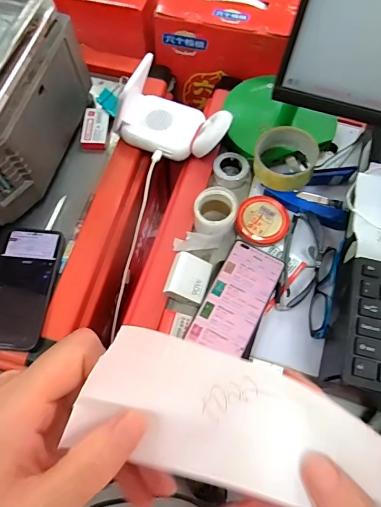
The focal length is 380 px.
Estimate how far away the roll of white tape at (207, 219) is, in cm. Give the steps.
Edges: (224, 188), (189, 252)
Real size ≈ 9.9 cm
Apparent size = √((224 − 189)² + (252 − 188)²) = 73 px
Depth = focal length × real size ÷ apparent size = 380 × 9.9 ÷ 73 = 51.5 cm
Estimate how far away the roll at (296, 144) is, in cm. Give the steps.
Edges: (253, 159), (318, 159)
Real size ≈ 9.0 cm
Apparent size = 318 − 253 = 65 px
Depth = focal length × real size ÷ apparent size = 380 × 9.0 ÷ 65 = 52.6 cm
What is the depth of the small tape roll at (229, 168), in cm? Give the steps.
Edges: (212, 170), (250, 170)
Real size ≈ 5.7 cm
Apparent size = 250 − 212 = 38 px
Depth = focal length × real size ÷ apparent size = 380 × 5.7 ÷ 38 = 57.0 cm
